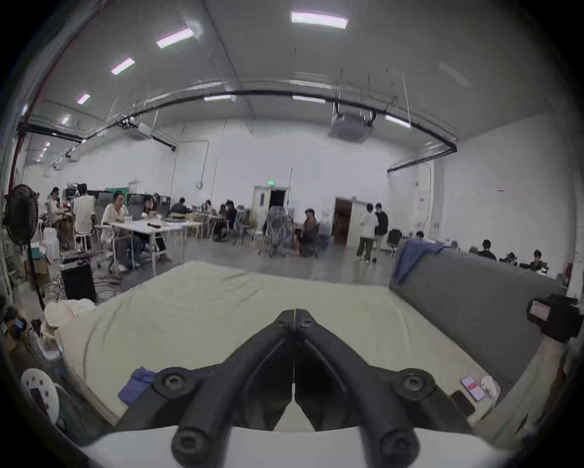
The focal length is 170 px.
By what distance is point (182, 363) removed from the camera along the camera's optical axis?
1.422 feet

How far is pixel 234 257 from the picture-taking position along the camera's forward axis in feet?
12.188

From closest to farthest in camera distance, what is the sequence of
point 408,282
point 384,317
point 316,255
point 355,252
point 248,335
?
point 248,335 < point 384,317 < point 408,282 < point 316,255 < point 355,252

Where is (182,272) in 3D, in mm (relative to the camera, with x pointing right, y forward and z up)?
(-905, 1228, -313)

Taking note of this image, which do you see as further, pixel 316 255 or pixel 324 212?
pixel 324 212

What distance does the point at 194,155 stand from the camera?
708.2cm

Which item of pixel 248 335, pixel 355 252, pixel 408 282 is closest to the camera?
pixel 248 335

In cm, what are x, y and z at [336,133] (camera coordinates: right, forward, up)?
(115.9, 393.5, 262.7)

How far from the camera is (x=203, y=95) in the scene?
295.0 centimetres

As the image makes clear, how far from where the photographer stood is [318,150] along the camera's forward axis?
7.036 m

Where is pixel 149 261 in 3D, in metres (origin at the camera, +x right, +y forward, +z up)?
(-2.464, 2.308, -0.470)

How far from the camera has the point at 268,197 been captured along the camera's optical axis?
24.100 ft

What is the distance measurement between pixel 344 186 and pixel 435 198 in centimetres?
429.6

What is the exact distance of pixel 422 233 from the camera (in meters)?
4.165

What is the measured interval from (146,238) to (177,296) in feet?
7.430

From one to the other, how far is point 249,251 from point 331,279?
2.254 m

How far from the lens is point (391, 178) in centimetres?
705.1

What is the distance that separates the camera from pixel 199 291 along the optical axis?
1008 mm

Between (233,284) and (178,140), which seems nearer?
(233,284)

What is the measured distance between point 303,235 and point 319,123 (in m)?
5.646

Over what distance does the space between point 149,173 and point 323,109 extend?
9341 mm

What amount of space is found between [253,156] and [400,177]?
6931mm

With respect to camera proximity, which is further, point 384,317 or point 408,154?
point 408,154
